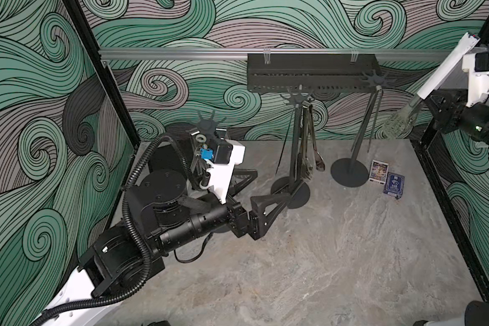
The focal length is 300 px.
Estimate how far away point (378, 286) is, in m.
0.866
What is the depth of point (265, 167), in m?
1.155
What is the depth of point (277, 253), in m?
0.933
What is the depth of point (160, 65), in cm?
103.0
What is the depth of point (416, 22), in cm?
91.8
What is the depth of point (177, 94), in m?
1.118
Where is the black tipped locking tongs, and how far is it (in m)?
(307, 111), 0.750 m
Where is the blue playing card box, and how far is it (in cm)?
(393, 185), 107.7 cm
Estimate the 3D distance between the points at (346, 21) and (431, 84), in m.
0.440
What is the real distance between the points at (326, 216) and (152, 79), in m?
0.766
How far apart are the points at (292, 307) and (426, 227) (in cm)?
52.2
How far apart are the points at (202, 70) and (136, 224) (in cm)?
78.0
